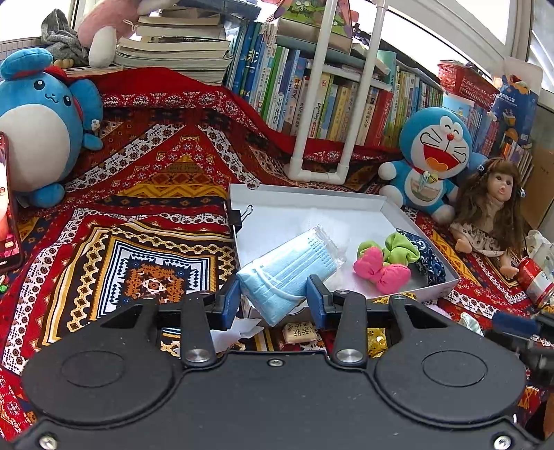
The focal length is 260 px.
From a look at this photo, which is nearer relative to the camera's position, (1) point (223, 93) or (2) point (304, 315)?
(2) point (304, 315)

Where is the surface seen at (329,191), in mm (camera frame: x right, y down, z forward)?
(91, -45, 431)

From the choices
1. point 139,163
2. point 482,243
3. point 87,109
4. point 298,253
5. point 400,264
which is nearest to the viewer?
point 298,253

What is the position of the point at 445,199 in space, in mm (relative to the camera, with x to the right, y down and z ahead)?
(398, -43, 510)

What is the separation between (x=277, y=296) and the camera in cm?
13.6

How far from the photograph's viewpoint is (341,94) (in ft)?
1.650

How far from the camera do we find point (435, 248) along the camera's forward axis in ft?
1.139

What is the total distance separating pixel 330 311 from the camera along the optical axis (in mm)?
98

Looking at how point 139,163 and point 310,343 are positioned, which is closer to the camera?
point 310,343

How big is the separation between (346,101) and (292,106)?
0.423 ft

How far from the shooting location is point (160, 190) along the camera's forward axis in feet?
1.257

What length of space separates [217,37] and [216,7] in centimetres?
5.7

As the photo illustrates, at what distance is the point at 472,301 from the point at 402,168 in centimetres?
30.9

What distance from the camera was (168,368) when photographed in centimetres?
5.1

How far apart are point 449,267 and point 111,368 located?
1.323 ft

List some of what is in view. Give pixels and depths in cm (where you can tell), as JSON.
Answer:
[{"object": "pink bow", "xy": [381, 272], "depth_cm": 28.1}, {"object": "phone", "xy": [7, 208]}, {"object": "doll", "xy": [492, 208], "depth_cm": 41.6}, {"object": "dark blue patterned cloth", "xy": [429, 256], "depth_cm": 30.5}, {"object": "blue round plush", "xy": [38, 125]}, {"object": "Doraemon plush", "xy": [433, 159], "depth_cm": 44.4}]

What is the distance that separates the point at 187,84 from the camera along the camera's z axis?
1.138ft

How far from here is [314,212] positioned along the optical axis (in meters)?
0.425
